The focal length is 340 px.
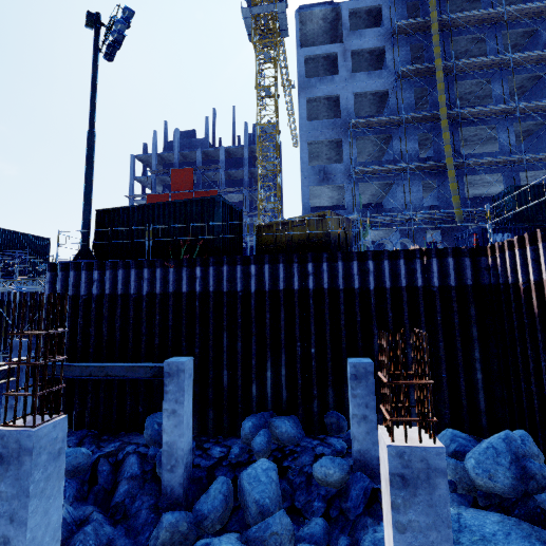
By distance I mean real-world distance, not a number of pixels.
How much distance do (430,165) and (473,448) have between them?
2212 cm

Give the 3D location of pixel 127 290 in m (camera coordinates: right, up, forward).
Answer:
(-5.42, -0.62, 12.56)

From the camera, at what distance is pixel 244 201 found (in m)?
53.5

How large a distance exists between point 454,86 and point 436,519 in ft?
110

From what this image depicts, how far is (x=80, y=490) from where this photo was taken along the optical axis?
9.98 meters

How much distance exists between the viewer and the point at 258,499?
8.15 meters

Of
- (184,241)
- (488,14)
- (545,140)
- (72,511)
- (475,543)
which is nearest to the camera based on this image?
(475,543)

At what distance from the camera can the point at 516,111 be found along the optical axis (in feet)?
83.4

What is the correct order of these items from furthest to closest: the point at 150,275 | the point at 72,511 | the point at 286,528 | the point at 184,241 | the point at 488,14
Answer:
the point at 488,14
the point at 184,241
the point at 150,275
the point at 72,511
the point at 286,528

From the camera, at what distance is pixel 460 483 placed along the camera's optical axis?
7664mm

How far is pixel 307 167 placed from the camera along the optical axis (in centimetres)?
2799

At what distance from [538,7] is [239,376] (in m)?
35.0

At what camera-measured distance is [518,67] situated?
26.0 metres

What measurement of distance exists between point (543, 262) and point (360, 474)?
671cm

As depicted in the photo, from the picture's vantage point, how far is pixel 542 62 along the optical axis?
1016 inches

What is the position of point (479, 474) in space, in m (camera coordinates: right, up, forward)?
(4.25, -4.11, 7.30)

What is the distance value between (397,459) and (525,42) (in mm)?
39190

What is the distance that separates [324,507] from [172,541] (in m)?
3.56

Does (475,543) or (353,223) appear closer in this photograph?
(475,543)

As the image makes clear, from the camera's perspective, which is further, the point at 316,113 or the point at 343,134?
the point at 316,113

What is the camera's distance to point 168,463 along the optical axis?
9282 millimetres

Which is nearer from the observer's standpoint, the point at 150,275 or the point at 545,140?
the point at 150,275

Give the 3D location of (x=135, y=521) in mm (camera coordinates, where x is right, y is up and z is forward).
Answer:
(-3481, -6236, 8929)
